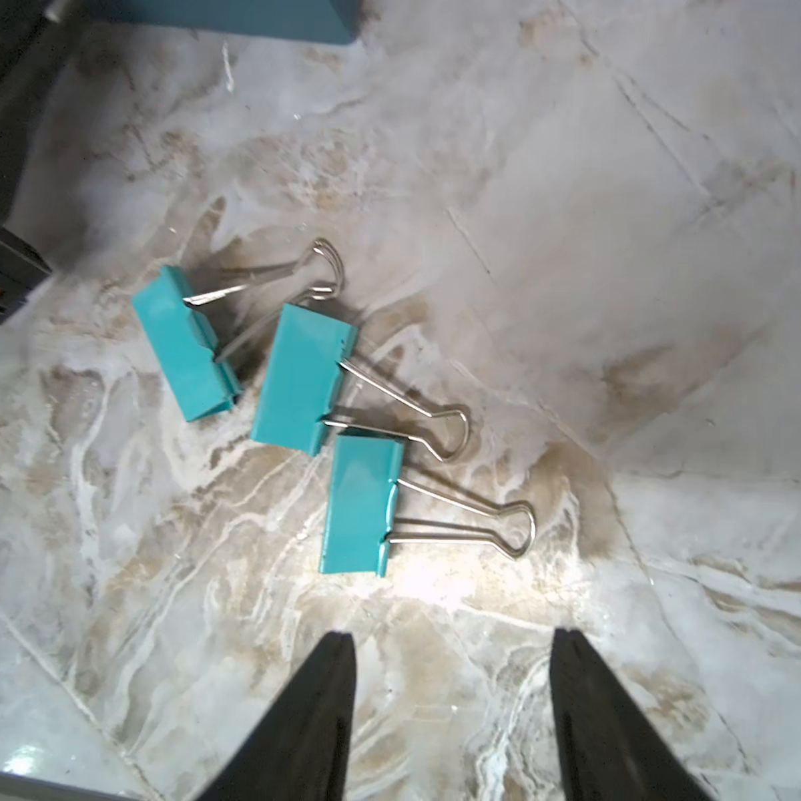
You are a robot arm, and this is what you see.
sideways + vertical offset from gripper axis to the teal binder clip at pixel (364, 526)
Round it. left by 4 cm; down by 3 cm
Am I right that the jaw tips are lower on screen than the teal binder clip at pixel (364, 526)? yes
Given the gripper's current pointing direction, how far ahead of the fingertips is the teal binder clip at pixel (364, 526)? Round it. 7 cm
